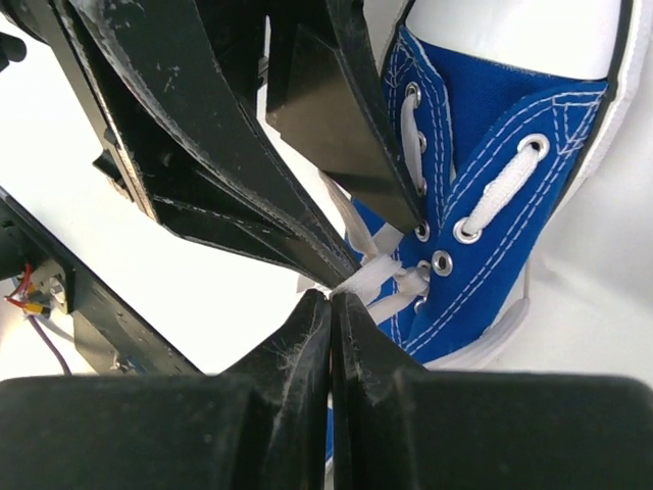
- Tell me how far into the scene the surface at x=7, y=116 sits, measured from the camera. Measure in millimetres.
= 440
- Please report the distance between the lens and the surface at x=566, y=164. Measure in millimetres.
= 131
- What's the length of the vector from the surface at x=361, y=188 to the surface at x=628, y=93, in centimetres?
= 9.0
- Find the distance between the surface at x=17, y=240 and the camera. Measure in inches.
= 19.1
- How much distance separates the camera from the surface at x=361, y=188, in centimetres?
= 16.9
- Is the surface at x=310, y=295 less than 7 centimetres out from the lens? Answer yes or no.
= no
